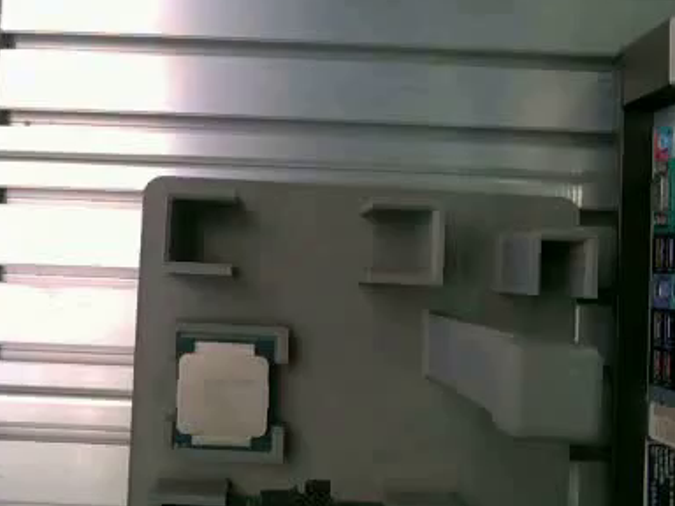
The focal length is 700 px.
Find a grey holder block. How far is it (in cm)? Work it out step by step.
Position in the image: (538, 387)
Opposite edges: (502, 430), (522, 336)
Size in pixels = sqrt((522 - 502)**2 + (430 - 336)**2) = 96 px
True size ~ 2.9 cm
Distance = focal length * true size / size in pixels = 700 * 2.9 / 96 = 21.1 cm
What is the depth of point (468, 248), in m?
0.347
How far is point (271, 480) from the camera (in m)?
0.343
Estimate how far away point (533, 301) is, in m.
0.347
